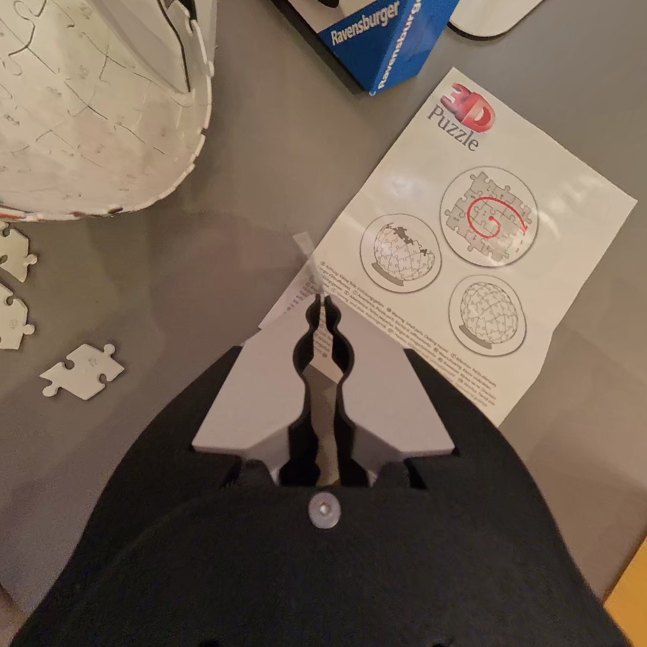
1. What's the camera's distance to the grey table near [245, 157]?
Approximately 0.166 metres
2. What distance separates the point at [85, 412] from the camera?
Approximately 0.151 metres
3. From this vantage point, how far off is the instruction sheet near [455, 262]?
Approximately 0.169 metres
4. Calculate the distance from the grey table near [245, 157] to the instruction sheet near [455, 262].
Approximately 0.145 metres
